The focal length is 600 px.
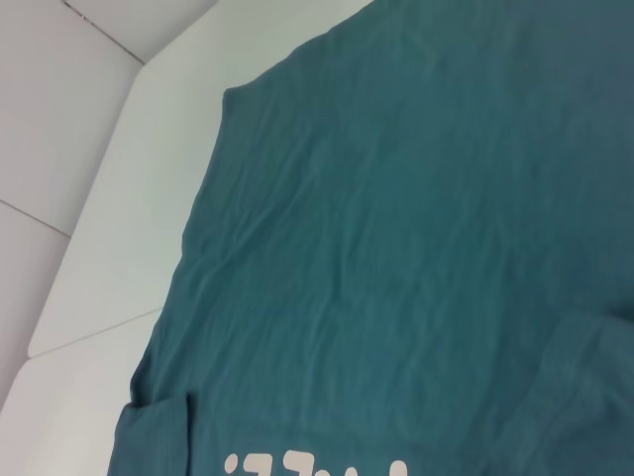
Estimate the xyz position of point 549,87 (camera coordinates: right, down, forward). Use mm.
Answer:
(148, -100, 396)

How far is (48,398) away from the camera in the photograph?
2.386 feet

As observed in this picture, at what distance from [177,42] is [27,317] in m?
0.542

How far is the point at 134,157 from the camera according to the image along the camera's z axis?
95.6 centimetres

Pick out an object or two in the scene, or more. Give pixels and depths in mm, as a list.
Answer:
- tiled floor (59, 89): 1019 mm

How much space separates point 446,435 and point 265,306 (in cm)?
21.3

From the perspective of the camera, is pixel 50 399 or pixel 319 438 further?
pixel 50 399

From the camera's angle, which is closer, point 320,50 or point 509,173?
point 509,173

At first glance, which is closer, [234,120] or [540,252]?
[540,252]

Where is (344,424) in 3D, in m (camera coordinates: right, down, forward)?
(0.013, 0.115, 0.376)

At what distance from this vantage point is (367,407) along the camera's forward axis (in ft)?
1.214

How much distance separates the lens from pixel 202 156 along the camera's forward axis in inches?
30.00

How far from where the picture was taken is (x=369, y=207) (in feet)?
1.531

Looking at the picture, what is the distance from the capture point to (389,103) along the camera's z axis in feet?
1.698

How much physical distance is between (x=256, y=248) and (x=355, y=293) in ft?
0.502

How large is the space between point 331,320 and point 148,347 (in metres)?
0.245

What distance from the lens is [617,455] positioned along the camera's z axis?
0.854ft

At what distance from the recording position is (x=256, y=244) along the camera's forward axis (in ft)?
1.824
